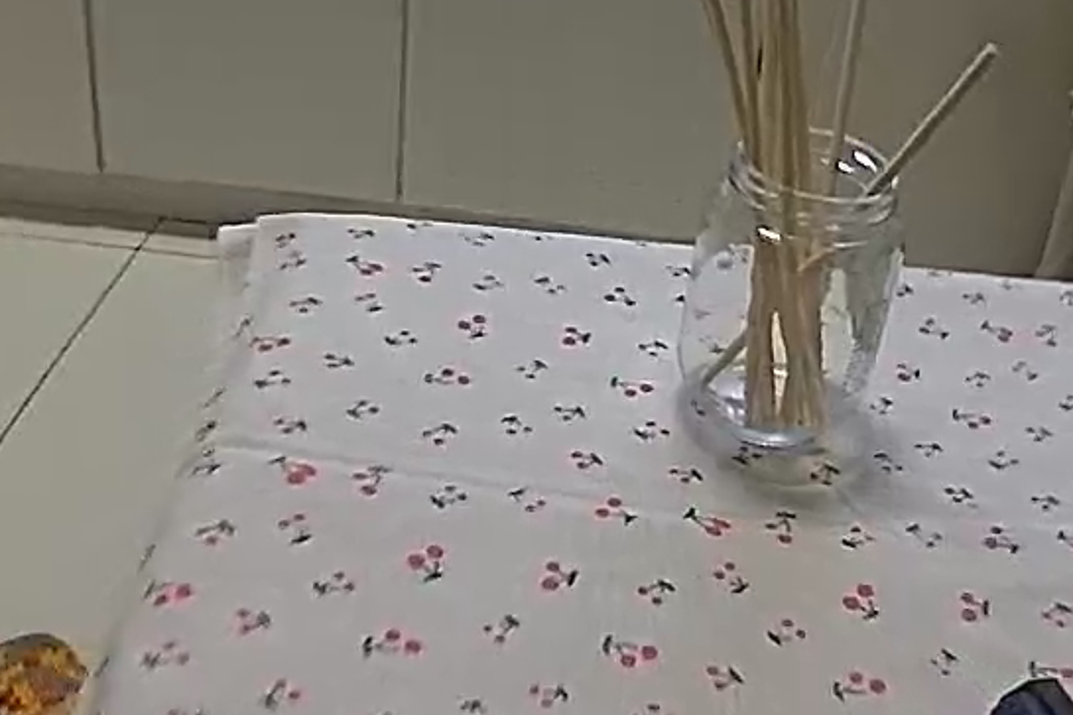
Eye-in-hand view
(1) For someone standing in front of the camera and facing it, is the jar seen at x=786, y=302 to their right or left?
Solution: Left
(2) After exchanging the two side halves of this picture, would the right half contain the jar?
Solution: No
